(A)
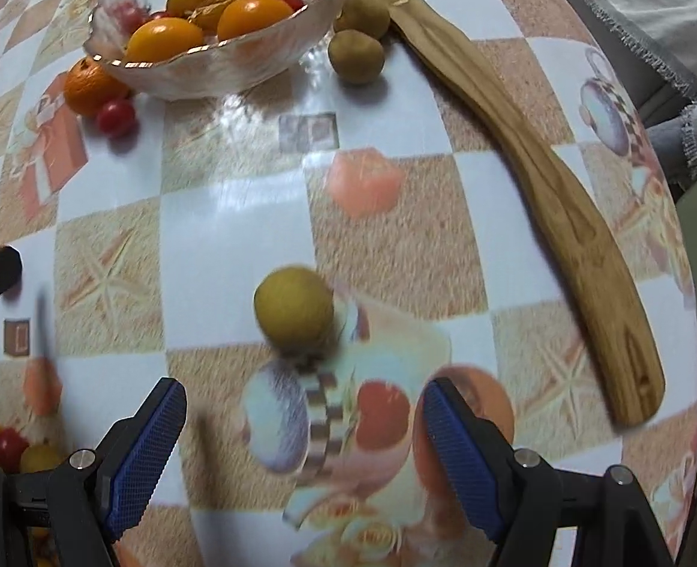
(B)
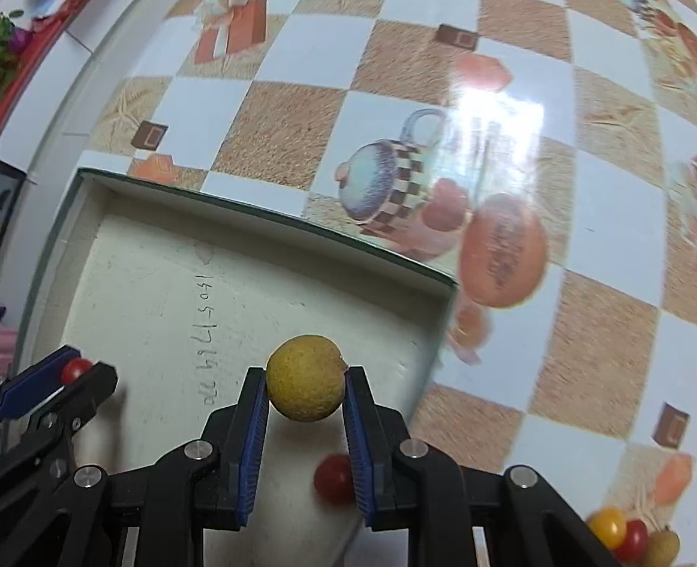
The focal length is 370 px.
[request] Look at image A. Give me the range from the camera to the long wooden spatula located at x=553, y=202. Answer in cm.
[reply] Roughly 12.8 centimeters from the viewpoint.
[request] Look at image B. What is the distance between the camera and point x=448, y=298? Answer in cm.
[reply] Looks like 13.0 centimeters.
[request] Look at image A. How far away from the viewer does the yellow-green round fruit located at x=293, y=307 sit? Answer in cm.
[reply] It's roughly 11.1 centimeters from the lens.
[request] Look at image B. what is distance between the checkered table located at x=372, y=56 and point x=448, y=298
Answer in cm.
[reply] Just about 15.0 centimeters.
